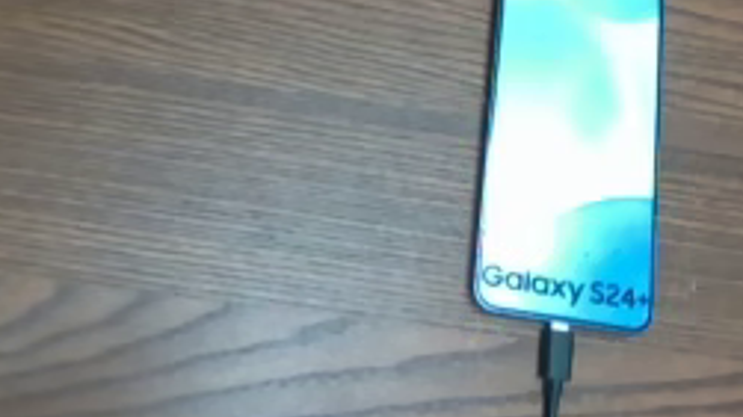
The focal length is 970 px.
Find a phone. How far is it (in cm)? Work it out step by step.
Position in the image: (569, 164)
Opposite edges: (486, 141), (654, 150)
Apparent size = sqrt((654 - 486)^2 + (150 - 141)^2) = 168 px
Real size ≈ 7.5 cm
Distance = focal length * real size / apparent size = 970 * 7.5 / 168 = 43.3 cm
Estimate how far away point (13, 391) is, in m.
0.364
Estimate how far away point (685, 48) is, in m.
0.439
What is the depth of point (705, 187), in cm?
42.1
